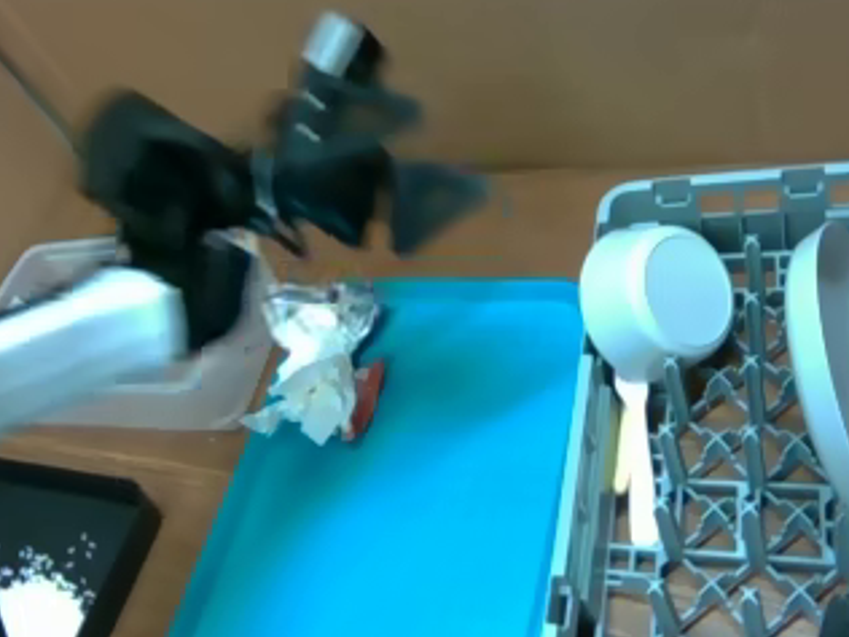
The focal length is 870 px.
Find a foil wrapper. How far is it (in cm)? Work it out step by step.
Location: (318, 315)
Endpoints: (299, 425), (325, 285)
Apparent span = √((325 − 299)² + (425 − 285)²) = 142 px
True span ≈ 13.3 cm
Distance from the camera = focal length × true span ÷ apparent span = 870 × 13.3 ÷ 142 = 81.5 cm
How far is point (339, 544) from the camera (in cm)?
71.2
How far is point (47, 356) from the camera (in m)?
0.470
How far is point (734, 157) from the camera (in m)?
0.799
